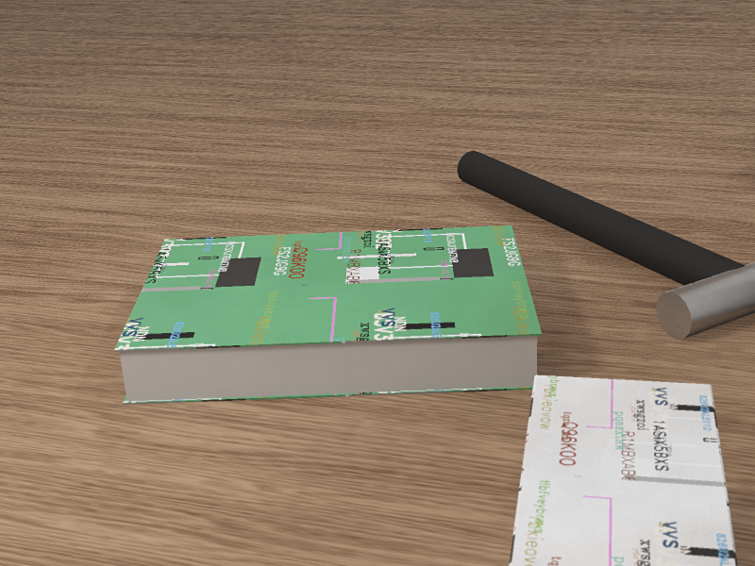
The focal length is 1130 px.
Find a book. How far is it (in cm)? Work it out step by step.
Location: (331, 317)
Edges: (127, 322), (533, 307)
Span in pixels = sqrt((533 - 127)^2 + (322 - 307)^2) = 406 px
Actual span ≈ 21.2 cm
Depth = focal length * actual span / span in pixels = 1130 * 21.2 / 406 = 59.0 cm
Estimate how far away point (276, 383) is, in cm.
57.4
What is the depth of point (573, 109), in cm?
102.0
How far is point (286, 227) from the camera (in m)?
0.790
